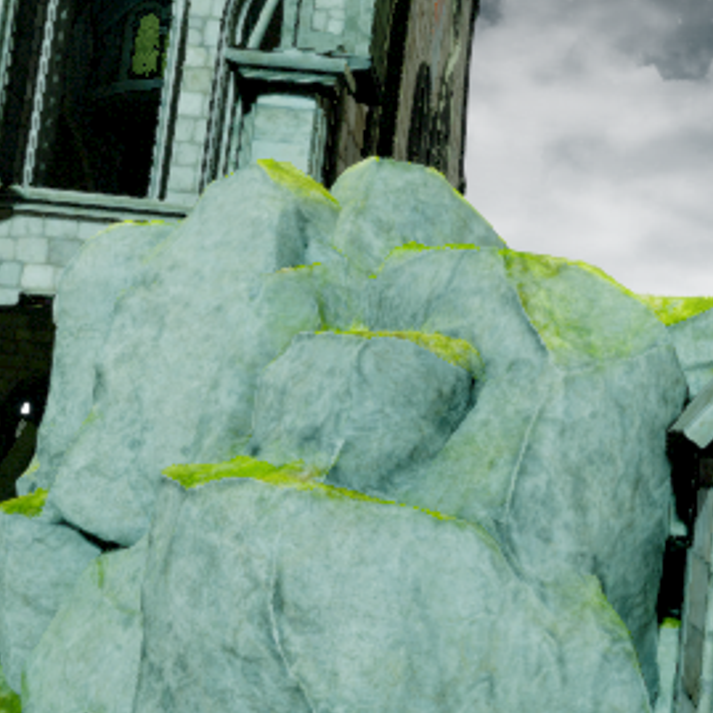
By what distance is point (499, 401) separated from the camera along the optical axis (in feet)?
19.7

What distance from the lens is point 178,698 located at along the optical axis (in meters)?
5.75

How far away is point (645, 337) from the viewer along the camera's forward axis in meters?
6.13

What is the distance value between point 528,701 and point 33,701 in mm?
4376

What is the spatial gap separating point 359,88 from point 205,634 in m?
6.05

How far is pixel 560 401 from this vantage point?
228 inches

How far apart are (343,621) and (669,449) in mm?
2778

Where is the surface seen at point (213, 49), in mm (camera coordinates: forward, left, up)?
(14291, 2201, 4941)

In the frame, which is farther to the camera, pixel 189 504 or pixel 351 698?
pixel 189 504

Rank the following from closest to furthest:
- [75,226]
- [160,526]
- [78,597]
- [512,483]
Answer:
[512,483]
[160,526]
[78,597]
[75,226]

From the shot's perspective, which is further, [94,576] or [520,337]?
[94,576]

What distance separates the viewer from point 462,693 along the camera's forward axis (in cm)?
526

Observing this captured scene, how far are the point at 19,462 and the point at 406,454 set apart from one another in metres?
24.7

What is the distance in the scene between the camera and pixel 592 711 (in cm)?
533

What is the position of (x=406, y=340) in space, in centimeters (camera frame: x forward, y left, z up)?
(596, -39, 10)

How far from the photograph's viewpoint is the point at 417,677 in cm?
522

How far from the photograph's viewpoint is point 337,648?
5.18 metres

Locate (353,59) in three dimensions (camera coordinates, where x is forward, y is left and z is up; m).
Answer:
(8.80, -0.03, 3.00)

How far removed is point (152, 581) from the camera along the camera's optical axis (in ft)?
20.4

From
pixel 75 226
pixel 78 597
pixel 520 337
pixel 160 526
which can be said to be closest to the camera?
pixel 520 337

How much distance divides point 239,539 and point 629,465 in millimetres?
2766

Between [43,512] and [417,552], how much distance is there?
12.9ft

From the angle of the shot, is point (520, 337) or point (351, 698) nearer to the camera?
point (351, 698)
